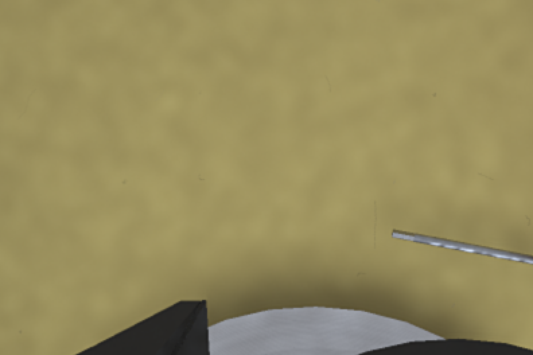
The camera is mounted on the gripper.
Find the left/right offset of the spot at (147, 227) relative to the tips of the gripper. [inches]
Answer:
4.6 inches to the left
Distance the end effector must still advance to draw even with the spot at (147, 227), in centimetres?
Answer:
17.5 centimetres
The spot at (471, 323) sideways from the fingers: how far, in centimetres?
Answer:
3.8 centimetres to the right
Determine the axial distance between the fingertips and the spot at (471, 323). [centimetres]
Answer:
17.6 centimetres
